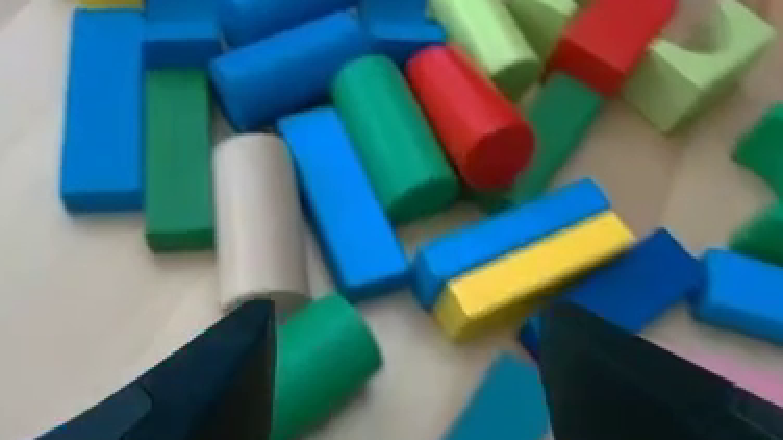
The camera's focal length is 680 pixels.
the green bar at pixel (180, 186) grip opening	2 centimetres
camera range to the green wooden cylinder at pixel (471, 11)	29 centimetres
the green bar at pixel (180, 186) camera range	24 centimetres
